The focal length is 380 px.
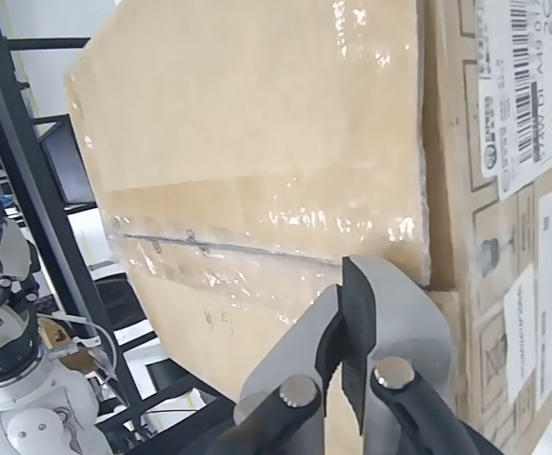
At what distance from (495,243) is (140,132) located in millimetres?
191

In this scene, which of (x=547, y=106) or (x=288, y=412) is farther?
(x=547, y=106)

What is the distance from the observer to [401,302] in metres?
0.089

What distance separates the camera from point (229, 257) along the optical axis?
0.192 m

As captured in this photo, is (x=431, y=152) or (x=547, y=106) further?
(x=547, y=106)

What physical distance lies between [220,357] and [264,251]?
0.110 metres

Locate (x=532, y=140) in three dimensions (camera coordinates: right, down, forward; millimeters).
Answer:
(90, -31, 125)

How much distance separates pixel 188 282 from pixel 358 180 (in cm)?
16.2

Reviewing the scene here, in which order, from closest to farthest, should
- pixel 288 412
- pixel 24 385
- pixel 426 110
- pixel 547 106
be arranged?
pixel 288 412 → pixel 426 110 → pixel 547 106 → pixel 24 385

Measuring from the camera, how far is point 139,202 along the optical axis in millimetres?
263

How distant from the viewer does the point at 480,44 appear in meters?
0.100

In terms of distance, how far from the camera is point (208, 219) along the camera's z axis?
0.195 m

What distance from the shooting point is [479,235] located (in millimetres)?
107

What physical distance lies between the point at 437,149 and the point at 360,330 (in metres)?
0.052

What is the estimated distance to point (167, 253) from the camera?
10.05 inches

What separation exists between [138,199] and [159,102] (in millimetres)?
83

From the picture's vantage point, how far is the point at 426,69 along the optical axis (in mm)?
94

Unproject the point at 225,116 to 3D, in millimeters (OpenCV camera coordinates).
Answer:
(-19, -41, 157)

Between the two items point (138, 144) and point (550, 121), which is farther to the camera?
point (138, 144)

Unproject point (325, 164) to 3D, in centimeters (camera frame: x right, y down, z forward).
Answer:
(1.5, -1.8, 12.1)

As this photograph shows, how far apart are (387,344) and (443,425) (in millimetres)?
22

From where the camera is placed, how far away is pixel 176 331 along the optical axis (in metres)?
0.295

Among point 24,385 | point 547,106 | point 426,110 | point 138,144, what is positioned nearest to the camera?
point 426,110
